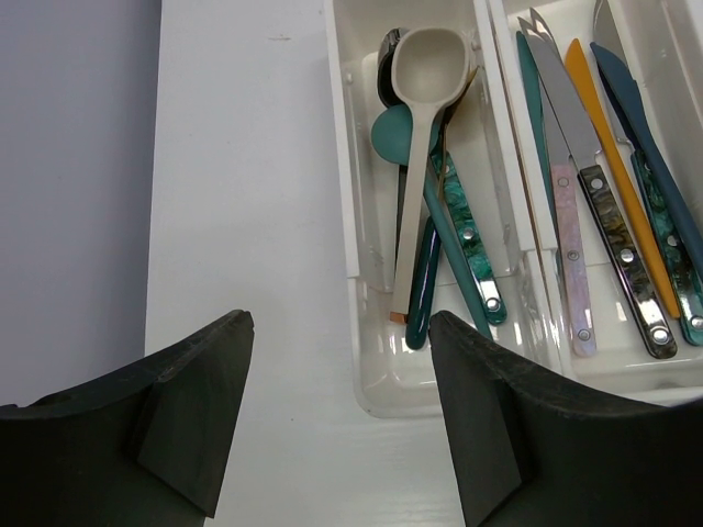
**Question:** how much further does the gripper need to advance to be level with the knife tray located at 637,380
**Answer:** 1.4cm

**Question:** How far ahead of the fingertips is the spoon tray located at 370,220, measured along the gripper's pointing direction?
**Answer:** 11.5cm

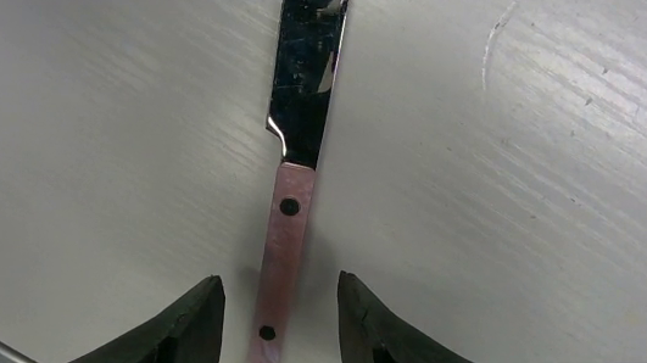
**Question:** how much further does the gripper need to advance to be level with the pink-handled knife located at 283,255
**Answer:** 1.0cm

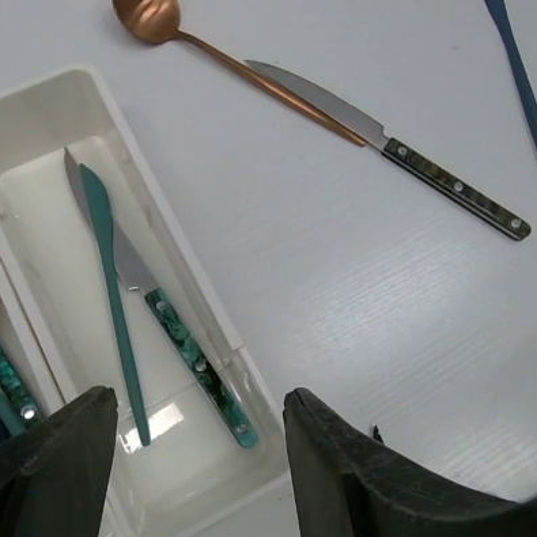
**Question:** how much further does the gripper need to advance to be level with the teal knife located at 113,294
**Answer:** 15.2cm

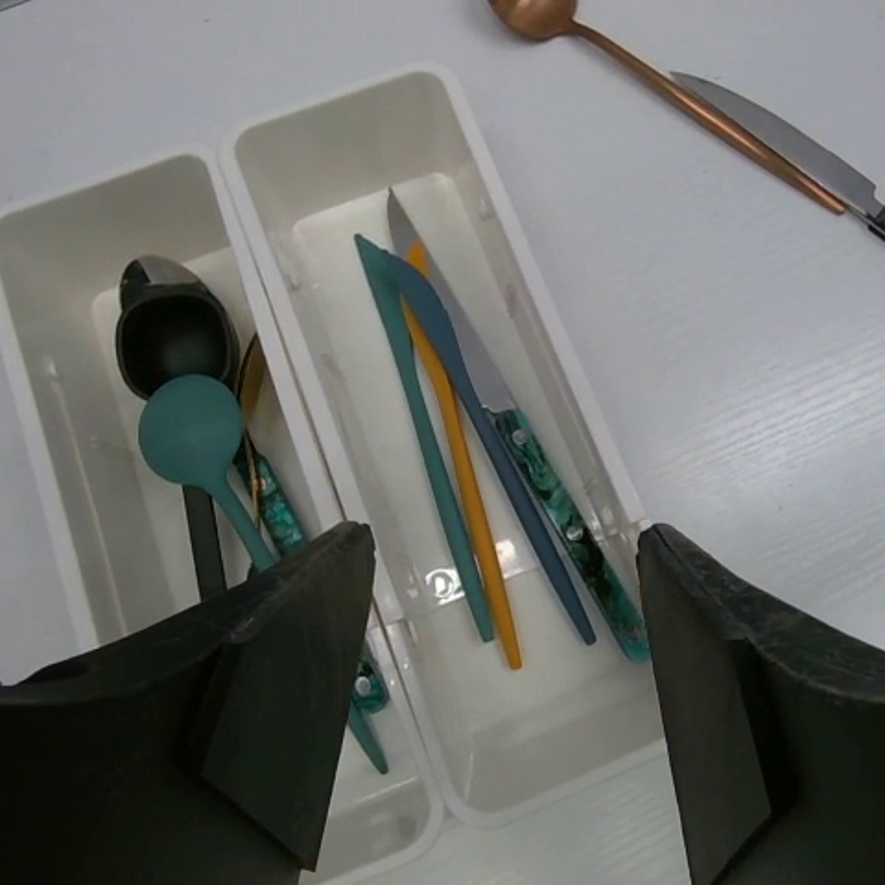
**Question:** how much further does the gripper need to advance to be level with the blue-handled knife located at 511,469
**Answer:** 10.2cm

